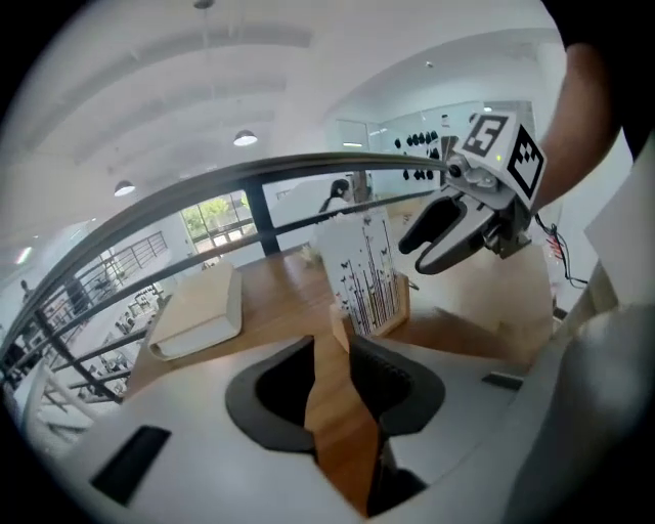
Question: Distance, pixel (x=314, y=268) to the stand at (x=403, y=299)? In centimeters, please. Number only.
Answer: 21.6

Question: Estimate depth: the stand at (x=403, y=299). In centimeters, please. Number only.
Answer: 17.3

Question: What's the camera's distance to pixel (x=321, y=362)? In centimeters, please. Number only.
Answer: 15.9

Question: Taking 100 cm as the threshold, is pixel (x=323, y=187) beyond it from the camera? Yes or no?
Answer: Yes.

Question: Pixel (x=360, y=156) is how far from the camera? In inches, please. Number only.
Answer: 22.3

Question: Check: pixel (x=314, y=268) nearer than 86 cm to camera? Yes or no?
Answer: Yes.

